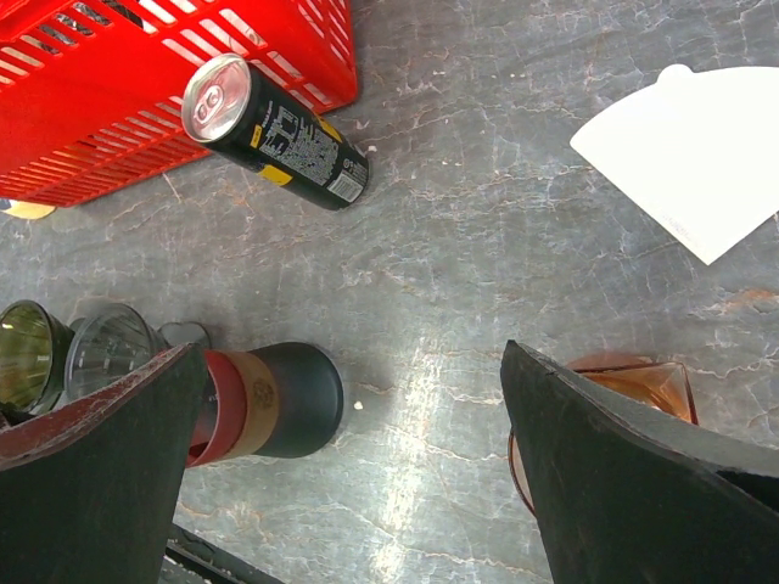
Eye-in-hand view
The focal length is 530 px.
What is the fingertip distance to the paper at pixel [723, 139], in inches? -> 11.6
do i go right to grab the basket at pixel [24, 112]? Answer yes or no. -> No
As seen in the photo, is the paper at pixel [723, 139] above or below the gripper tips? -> Above
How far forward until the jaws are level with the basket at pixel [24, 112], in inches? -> 10.1
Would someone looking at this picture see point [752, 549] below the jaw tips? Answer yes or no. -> Yes
